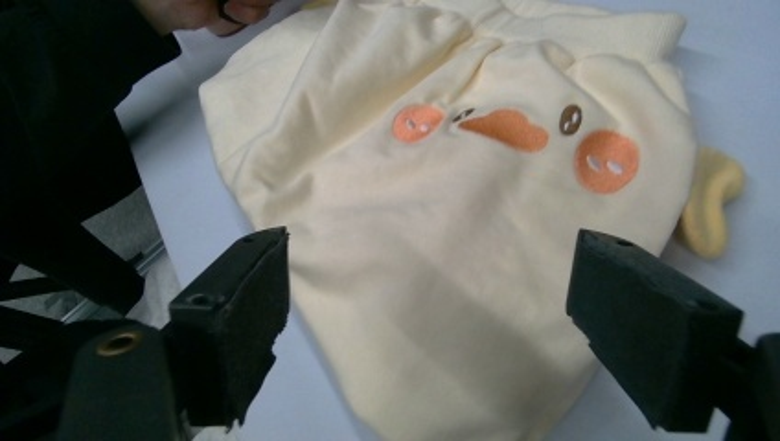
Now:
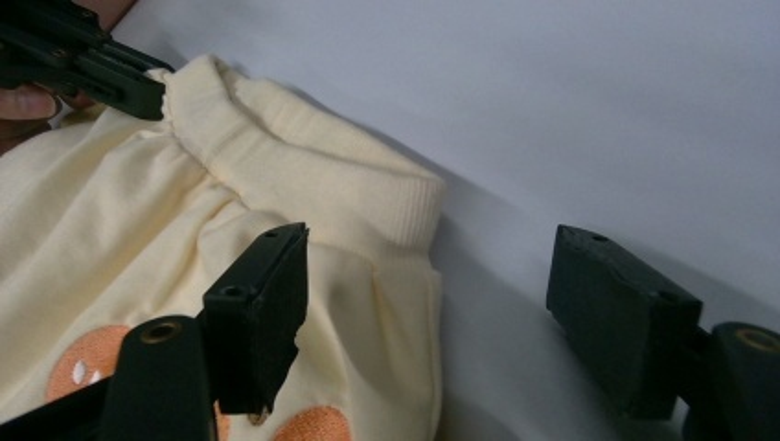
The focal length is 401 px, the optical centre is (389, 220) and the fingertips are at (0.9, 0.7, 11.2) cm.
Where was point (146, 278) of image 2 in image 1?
[446, 80]
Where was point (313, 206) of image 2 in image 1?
[581, 40]
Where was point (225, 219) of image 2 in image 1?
[506, 49]
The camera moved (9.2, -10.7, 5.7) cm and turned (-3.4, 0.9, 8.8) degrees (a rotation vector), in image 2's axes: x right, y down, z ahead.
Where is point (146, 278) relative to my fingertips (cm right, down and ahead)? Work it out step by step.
Same point in image 1: (446, 80)
Lens distortion: small
Without the rotation = (446, 80) rotated by (3.4, -0.9, -8.8) degrees = (416, 46)
Parallax in x = 416 - 146 = 270 px
Pixels from centre = 416 - 389 = 27 px
Depth = (focal length * move right - pixels from centre * move ahead) / parallax = (401 * 9.2 - 27 * 5.7) / 270 = (3689.2 - 153.9) / 270 = 3535.3 / 270 = 13.1 cm
Right of the camera = (x - centre x) * depth / focal length = (146 - 389) * 13.1 / 401 = -7.9 cm
Down from the camera = (y - centre y) * depth / focal length = (278 - 220) * 13.1 / 401 = 1.9 cm
Offset = (right, down, depth) - fingertips = (-7.9, 1.9, 13.1) - (0.9, 0.7, 11.2) = (-8.8, 1.2, 1.9) cm
Between the fingers? no
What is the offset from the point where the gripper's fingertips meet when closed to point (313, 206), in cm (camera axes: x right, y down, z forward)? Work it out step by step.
Same point in image 1: (581, 40)
Lens distortion: small
Without the rotation = (581, 40) rotated by (3.4, -0.9, -8.8) degrees = (547, -16)
Parallax in x = 547 - 313 = 234 px
Pixels from centre = 547 - 389 = 158 px
Depth = (focal length * move right - pixels from centre * move ahead) / parallax = (401 * 9.2 - 158 * 5.7) / 234 = (3689.2 - 900.6) / 234 = 2788.6 / 234 = 11.9 cm
Right of the camera = (x - centre x) * depth / focal length = (313 - 389) * 11.9 / 401 = -2.3 cm
Down from the camera = (y - centre y) * depth / focal length = (206 - 220) * 11.9 / 401 = -0.4 cm
Offset = (right, down, depth) - fingertips = (-2.3, -0.4, 11.9) - (0.9, 0.7, 11.2) = (-3.2, -1.1, 0.7) cm
Between the fingers? maybe
